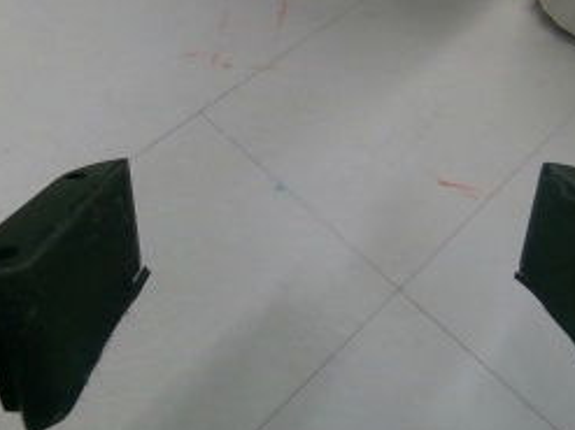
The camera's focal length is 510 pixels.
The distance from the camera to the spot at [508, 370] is 0.133 metres.
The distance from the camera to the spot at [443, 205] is 0.159 metres.
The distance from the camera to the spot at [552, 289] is 0.090 metres.
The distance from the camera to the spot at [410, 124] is 0.176 metres.
